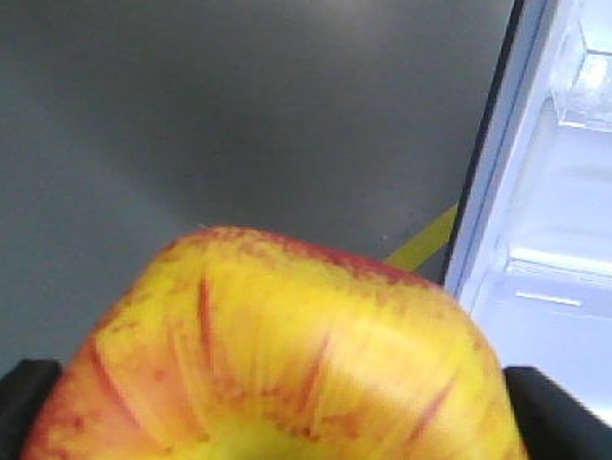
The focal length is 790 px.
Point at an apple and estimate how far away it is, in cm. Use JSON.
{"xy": [275, 447], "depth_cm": 9.7}
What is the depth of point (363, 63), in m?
1.961
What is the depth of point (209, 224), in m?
1.574
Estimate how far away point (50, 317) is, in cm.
140.9
